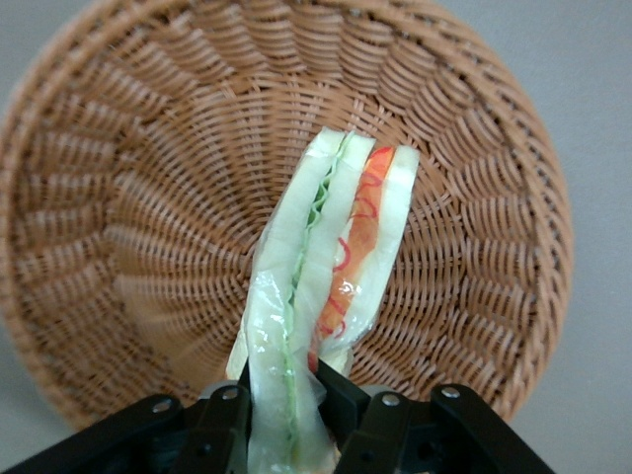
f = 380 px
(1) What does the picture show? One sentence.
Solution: A black gripper holds a plastic-wrapped sandwich, or a toy one, over a round brown wicker basket on a grey surface.
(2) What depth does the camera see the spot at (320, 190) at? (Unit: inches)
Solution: About 6.2 inches.
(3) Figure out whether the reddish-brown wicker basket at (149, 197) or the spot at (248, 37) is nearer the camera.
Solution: The spot at (248, 37).
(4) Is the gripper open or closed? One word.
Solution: Closed
